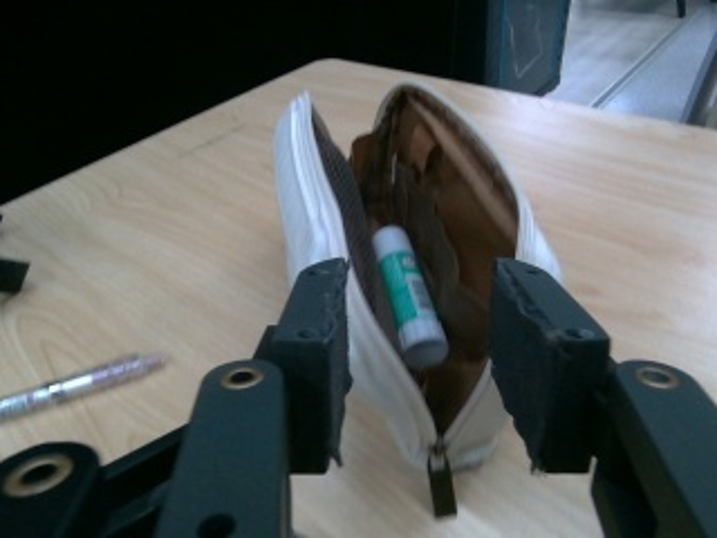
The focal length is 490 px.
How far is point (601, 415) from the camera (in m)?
0.071
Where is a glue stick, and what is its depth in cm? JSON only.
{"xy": [422, 337], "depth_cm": 21.3}
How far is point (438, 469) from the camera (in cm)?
19.8
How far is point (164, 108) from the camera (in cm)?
105.7
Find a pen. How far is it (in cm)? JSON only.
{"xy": [131, 366], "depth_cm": 27.0}
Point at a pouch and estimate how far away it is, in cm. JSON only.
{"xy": [422, 180], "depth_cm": 27.3}
